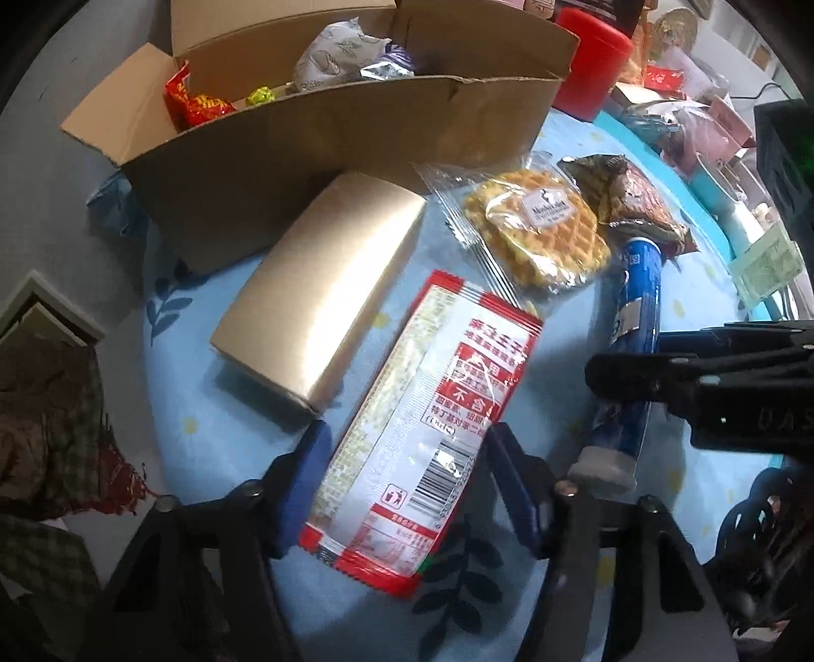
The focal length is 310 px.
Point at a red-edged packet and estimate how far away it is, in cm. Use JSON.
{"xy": [422, 408], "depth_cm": 11.5}
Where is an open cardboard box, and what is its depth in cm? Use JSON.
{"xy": [331, 133], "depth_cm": 10.2}
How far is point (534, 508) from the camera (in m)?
0.07
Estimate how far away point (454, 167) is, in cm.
15.5
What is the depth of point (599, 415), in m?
0.11
